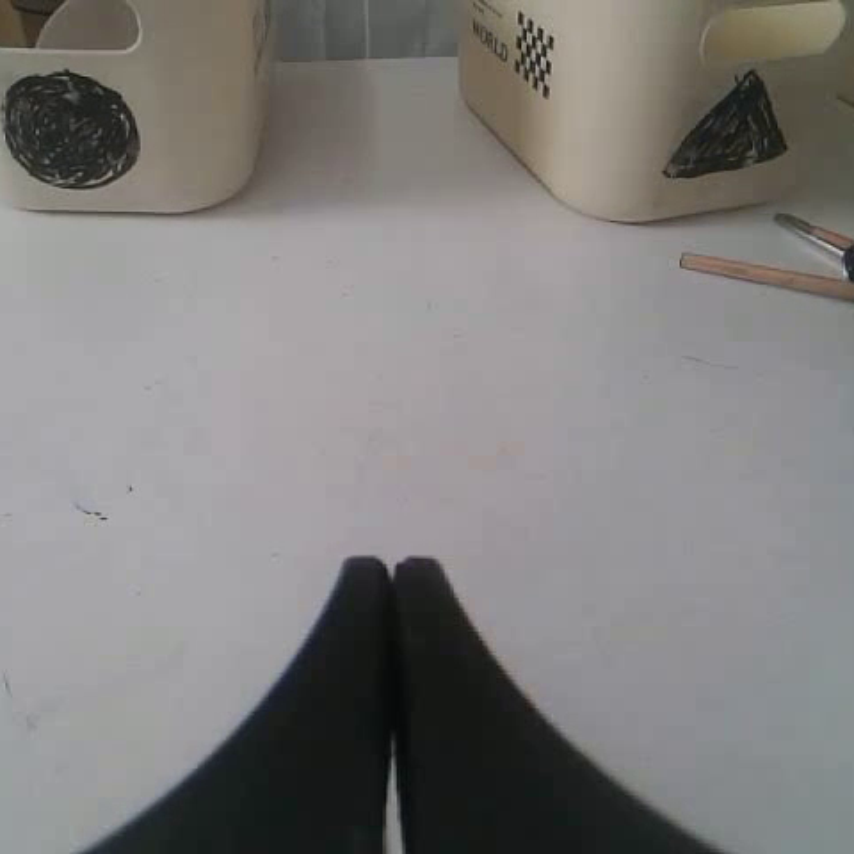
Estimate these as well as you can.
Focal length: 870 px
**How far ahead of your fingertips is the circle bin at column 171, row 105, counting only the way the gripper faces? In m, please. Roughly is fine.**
0.36 m

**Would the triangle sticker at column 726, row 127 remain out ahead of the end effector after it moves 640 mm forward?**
nope

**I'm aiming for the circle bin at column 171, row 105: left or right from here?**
left

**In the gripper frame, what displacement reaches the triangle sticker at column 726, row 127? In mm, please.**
175 mm to the right, then 38 mm up, then 367 mm forward

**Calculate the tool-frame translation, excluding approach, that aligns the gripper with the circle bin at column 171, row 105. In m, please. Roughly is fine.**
0.10 m to the left, then 0.05 m up

